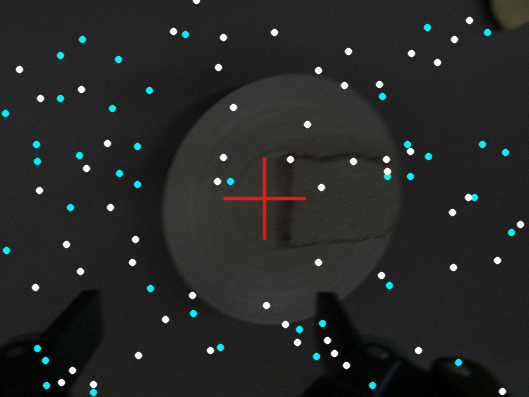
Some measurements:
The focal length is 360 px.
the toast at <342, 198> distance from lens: 44 centimetres
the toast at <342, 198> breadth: 15 centimetres
